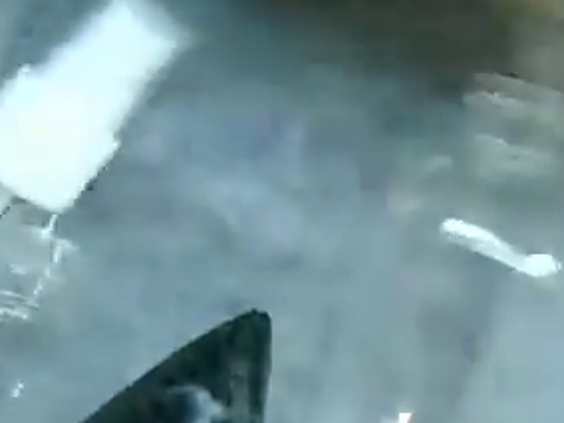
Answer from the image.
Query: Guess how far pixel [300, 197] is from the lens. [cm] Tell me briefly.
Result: Estimated at 17.4 centimeters.
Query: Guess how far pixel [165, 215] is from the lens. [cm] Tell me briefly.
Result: Maybe 17.7 centimeters.
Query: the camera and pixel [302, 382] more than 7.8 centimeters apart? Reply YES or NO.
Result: YES.
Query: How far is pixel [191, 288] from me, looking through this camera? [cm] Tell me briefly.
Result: The camera is 17.9 centimeters from pixel [191, 288].
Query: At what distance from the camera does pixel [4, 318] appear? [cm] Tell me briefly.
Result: I'd estimate 18.4 centimeters.
